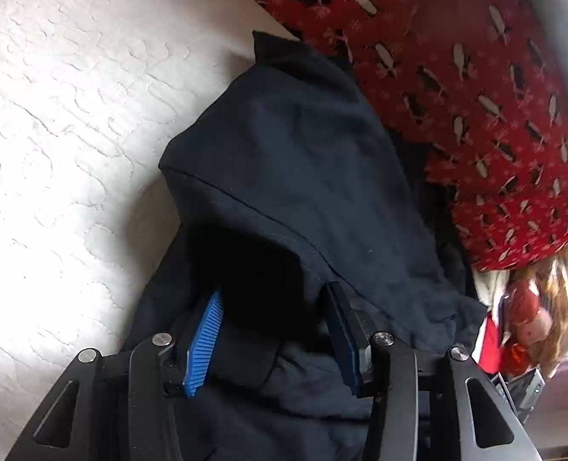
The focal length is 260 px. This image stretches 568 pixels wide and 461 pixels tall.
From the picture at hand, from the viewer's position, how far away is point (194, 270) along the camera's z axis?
0.121m

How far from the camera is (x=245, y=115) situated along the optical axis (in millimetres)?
122

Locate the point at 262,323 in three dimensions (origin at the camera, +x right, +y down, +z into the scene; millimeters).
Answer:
(-11, 49, 134)

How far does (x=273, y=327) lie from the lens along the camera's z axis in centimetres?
13.6

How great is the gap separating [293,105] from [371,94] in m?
0.256

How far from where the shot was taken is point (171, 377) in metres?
0.061

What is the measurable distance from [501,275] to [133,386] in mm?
998

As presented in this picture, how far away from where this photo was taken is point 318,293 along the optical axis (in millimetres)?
121

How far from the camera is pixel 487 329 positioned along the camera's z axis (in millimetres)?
583

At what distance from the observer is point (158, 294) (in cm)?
11.6

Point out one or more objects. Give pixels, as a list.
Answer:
- white quilted bed (50,120)
- dark navy garment (308,180)

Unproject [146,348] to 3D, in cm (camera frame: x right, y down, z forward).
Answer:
(-4.2, 3.6, 6.7)

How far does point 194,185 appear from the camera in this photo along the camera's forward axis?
9.9 cm

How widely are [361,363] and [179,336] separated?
0.058m
